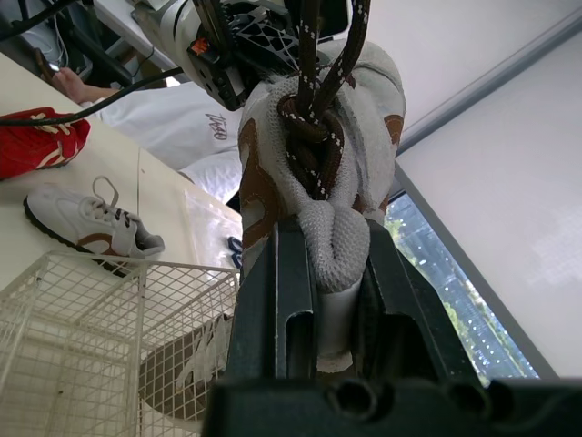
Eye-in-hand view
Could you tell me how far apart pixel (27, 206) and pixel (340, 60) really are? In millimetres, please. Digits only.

414

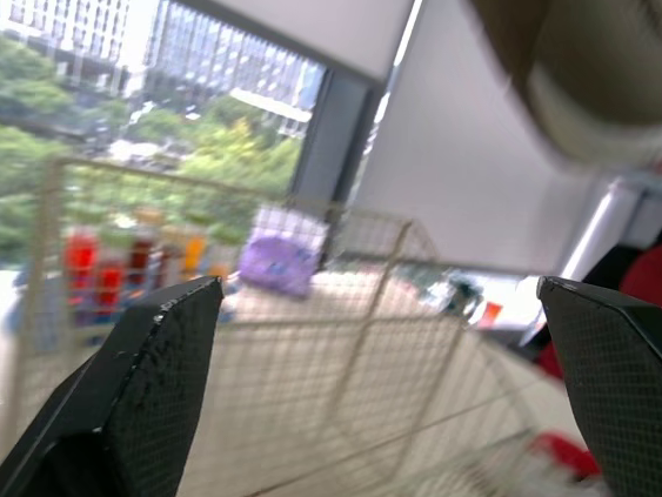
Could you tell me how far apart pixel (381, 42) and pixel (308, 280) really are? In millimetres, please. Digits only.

627

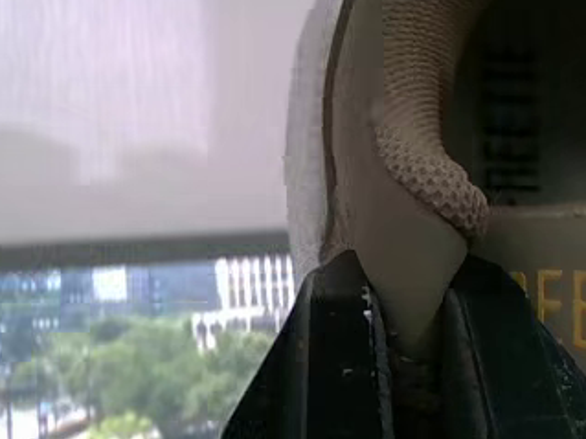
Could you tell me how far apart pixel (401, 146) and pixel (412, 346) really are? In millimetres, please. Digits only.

22

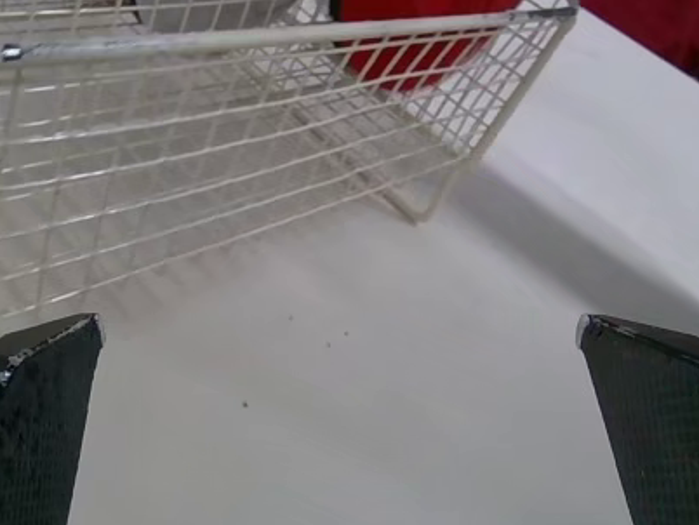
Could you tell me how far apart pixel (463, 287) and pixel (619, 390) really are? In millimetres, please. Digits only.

193

